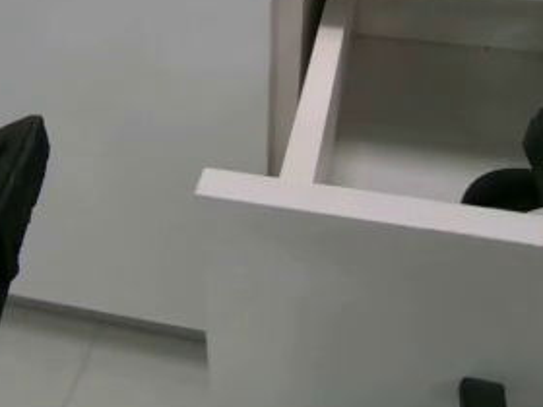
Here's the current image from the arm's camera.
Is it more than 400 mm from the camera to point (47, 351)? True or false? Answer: true
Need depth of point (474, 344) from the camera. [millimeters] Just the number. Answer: 313
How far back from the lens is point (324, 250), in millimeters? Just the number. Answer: 289
